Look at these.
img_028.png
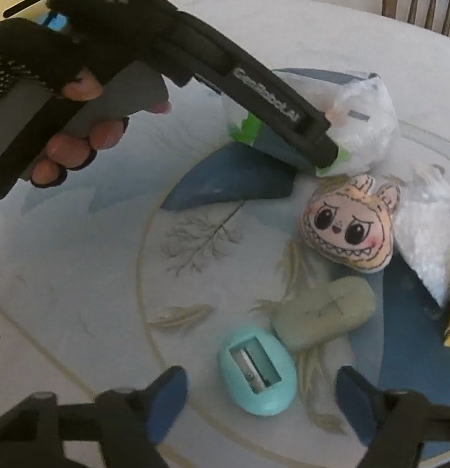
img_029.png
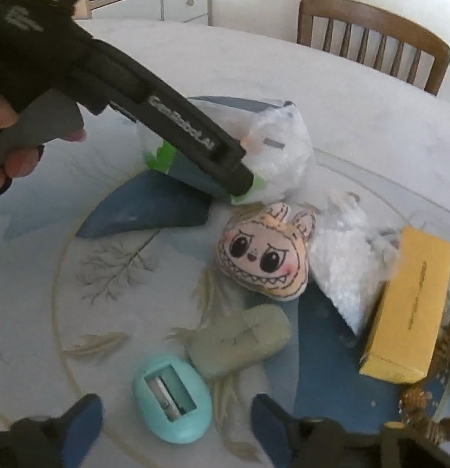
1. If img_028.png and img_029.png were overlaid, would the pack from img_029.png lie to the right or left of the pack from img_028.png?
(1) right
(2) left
2
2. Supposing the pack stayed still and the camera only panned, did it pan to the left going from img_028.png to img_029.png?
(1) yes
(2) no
2
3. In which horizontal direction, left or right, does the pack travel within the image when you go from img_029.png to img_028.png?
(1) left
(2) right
2
